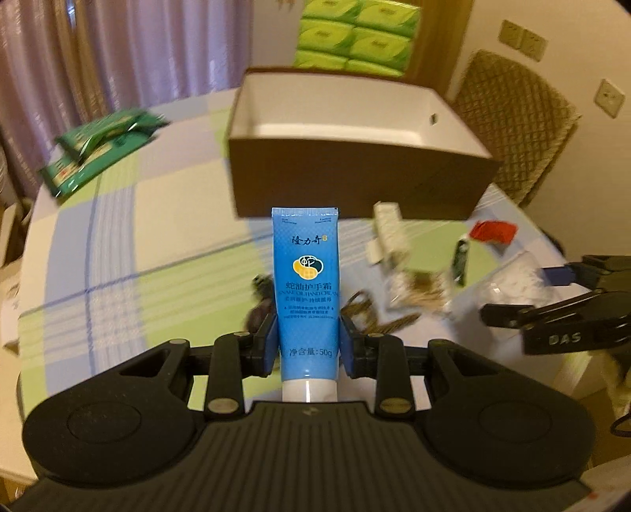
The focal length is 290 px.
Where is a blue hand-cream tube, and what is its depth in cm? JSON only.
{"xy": [307, 284], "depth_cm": 13.9}
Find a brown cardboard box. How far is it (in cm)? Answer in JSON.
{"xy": [355, 177], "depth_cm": 31.7}
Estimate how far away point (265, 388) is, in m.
0.24
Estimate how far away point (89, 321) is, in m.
0.25
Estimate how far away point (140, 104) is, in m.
1.16
